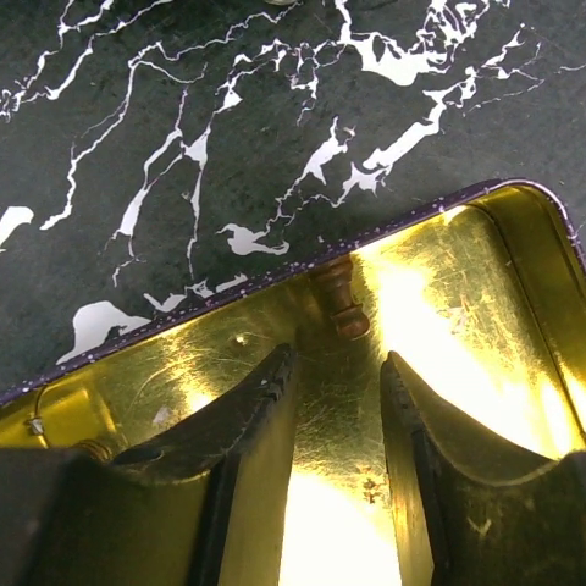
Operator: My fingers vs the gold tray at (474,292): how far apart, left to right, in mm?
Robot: From here, 46 millimetres to the right.
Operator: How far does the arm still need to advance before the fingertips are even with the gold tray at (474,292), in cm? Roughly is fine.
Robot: 3 centimetres.
